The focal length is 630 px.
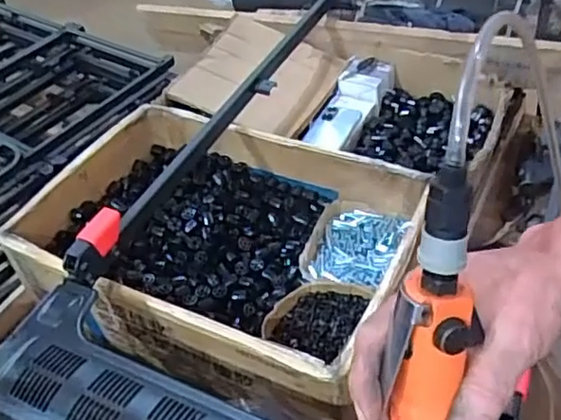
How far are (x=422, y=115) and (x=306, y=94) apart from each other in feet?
0.708

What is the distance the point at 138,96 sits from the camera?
6.605 ft

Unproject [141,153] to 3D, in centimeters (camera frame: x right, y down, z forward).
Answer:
(-24.6, -10.0, 110.6)

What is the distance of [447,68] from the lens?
1.127m

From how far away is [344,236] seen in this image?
0.949 meters

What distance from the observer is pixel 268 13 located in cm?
131.1

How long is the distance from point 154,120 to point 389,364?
2.631ft

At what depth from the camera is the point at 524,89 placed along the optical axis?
1190mm

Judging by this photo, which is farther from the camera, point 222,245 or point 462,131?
point 222,245

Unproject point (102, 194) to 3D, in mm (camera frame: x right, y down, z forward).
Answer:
(-286, -26, 1011)

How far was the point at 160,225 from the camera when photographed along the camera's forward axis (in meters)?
0.967

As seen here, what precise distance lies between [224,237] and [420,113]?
17.65 inches

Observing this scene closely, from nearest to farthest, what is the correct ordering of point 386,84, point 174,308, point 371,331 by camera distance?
point 371,331
point 174,308
point 386,84

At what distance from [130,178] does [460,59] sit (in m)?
0.611

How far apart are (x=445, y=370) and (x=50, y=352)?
443 millimetres

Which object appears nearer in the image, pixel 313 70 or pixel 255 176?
pixel 255 176

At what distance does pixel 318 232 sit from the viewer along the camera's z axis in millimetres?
964

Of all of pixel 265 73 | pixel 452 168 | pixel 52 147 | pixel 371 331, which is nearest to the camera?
pixel 452 168

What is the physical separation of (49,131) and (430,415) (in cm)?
226.7

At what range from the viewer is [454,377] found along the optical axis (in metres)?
0.350

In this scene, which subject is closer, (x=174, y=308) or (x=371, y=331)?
(x=371, y=331)

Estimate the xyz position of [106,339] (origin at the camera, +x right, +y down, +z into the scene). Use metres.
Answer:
(-0.239, 0.177, 0.882)

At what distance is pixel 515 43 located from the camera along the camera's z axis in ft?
3.553
